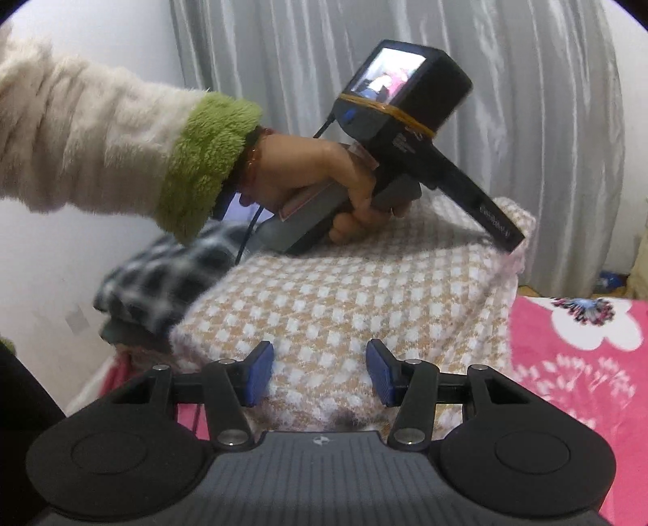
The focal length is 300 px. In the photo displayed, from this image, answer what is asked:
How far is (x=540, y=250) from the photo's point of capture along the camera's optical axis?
1.058 m

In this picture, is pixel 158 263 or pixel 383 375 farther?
pixel 158 263

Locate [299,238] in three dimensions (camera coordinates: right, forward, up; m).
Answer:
(-0.016, 0.201, 0.024)

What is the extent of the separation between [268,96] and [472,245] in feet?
4.075

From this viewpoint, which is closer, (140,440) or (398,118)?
(140,440)

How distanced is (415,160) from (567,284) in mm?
1370

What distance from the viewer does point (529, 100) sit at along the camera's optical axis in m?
0.780

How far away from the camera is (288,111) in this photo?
3.591 ft

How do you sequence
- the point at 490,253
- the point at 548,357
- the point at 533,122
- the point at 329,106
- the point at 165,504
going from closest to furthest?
1. the point at 165,504
2. the point at 490,253
3. the point at 548,357
4. the point at 533,122
5. the point at 329,106

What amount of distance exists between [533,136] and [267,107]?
110.9 cm

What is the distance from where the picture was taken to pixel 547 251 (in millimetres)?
1031

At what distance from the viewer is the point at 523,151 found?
2.917 feet

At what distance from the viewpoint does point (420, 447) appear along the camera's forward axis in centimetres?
5.3

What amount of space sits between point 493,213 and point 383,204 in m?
0.077

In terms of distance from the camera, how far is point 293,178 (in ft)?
0.595

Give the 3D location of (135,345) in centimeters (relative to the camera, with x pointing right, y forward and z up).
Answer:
(-26.4, 35.6, -9.9)

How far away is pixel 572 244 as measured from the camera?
0.937m
